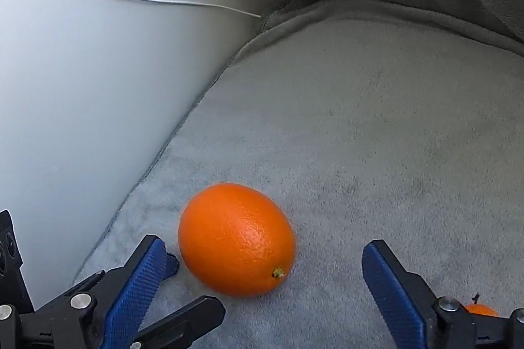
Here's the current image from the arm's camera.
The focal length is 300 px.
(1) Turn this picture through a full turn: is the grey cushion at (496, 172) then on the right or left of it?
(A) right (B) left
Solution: A
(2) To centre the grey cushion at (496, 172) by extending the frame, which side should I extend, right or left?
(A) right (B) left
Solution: A
